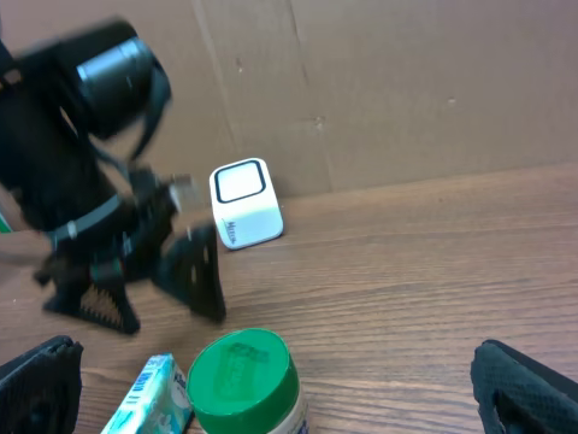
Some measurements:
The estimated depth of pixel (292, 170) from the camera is 661 mm.
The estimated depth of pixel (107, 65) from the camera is 250 mm.
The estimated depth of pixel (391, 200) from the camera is 570 mm.
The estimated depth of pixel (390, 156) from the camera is 603 mm.
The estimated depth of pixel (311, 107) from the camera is 599 mm.
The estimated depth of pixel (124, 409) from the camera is 274 mm.
